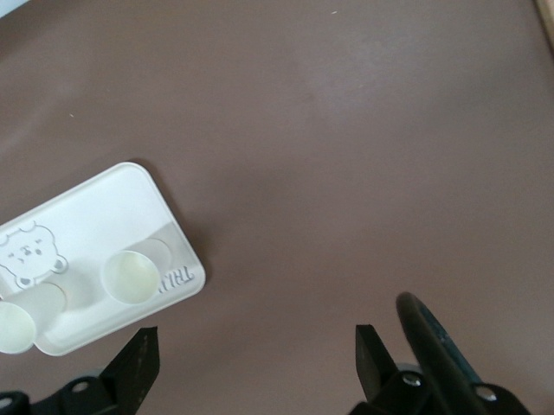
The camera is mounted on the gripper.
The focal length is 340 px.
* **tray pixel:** (95,217)
